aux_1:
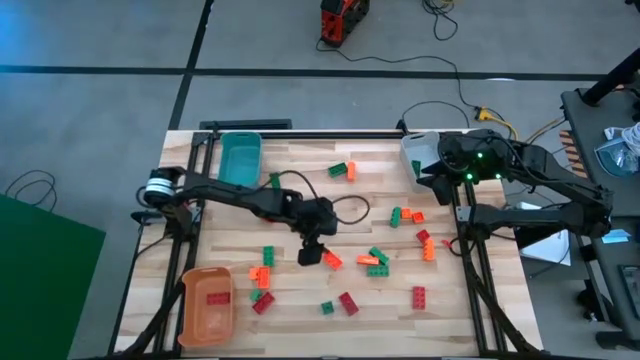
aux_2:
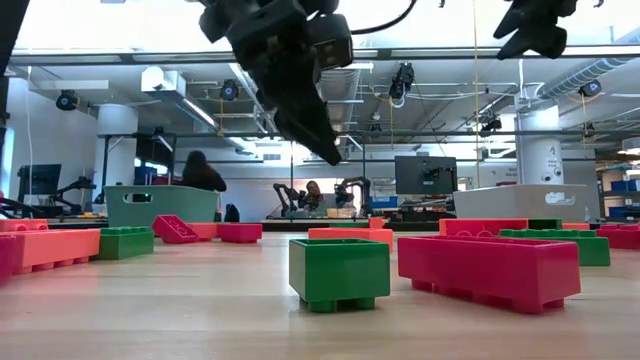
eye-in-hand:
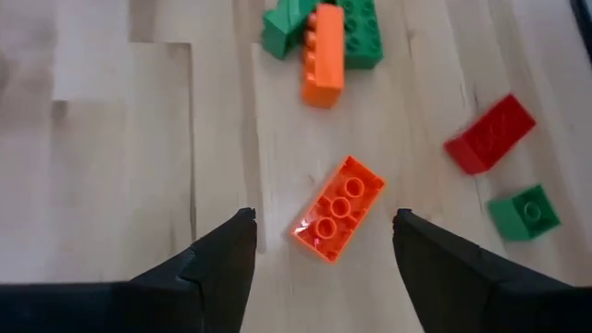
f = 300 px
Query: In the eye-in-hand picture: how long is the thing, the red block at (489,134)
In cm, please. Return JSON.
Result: {"value_cm": 6.6}
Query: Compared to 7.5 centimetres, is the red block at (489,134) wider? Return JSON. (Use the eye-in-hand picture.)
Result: {"value": false}
